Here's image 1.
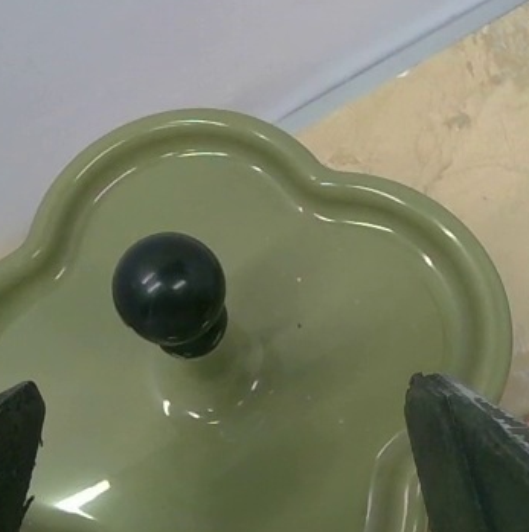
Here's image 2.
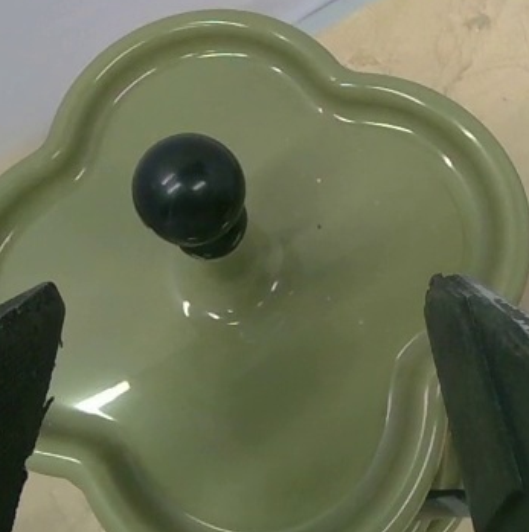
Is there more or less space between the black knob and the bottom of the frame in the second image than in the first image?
More.
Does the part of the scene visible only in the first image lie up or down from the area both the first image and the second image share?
Up.
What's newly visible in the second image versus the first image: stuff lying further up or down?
Down.
